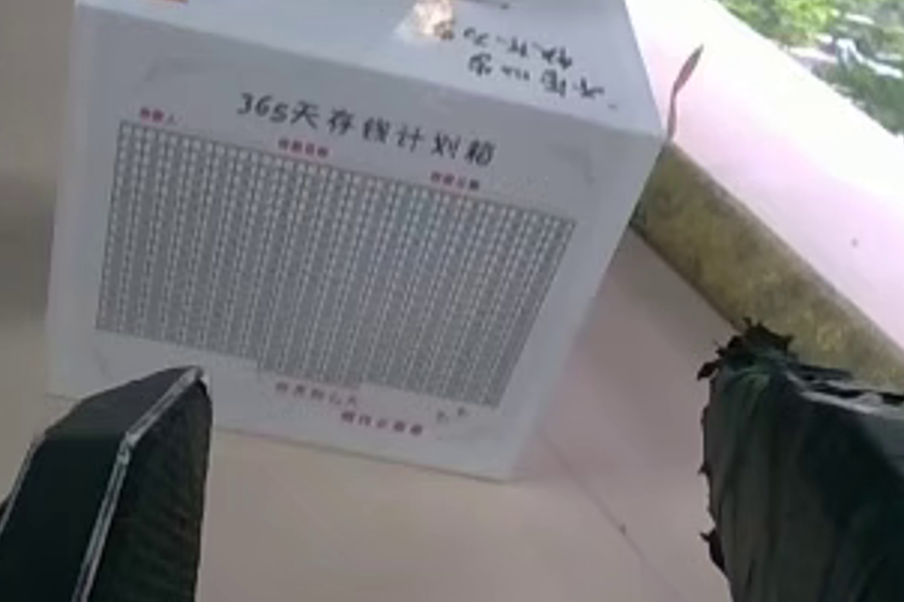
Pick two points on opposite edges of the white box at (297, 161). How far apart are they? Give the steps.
True span ~ 18.5 cm
Opposite edges: (69, 116), (624, 226)
Apparent span = sqrt((624 - 69)**2 + (226 - 116)**2) = 566 px
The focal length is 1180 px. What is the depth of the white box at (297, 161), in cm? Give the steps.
Depth = focal length * true span / apparent span = 1180 * 18.5 / 566 = 38.6 cm
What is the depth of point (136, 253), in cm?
39.9
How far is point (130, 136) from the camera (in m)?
0.372
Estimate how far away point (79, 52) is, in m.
0.357
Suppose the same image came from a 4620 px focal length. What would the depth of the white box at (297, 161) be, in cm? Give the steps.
Depth = focal length * true span / apparent span = 4620 * 18.5 / 566 = 151.0 cm
